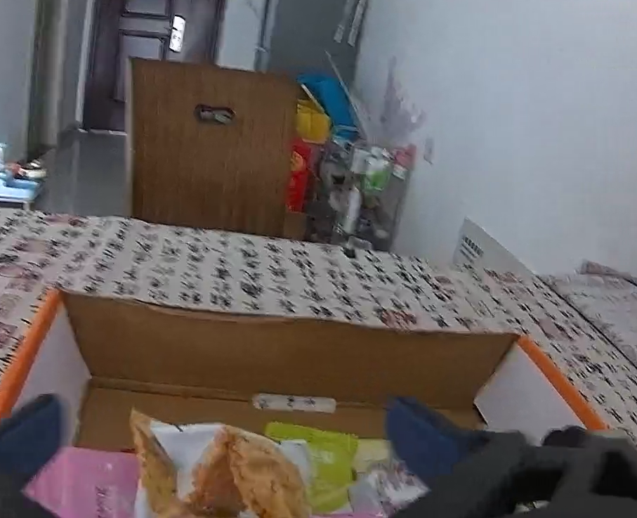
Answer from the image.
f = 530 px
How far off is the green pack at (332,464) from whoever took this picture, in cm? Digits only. 27.5
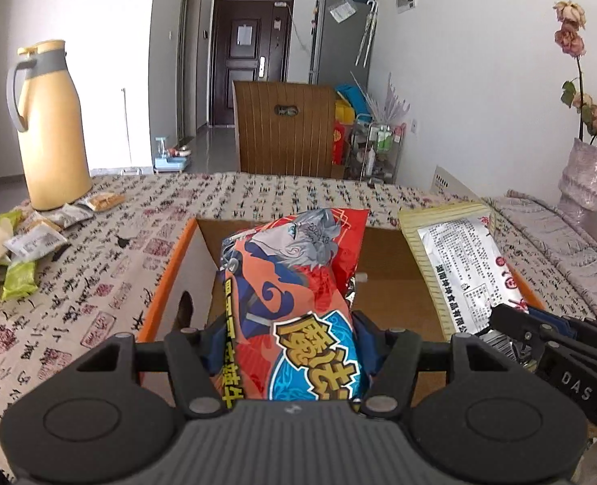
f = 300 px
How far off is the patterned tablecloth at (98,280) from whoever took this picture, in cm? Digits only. 28.8
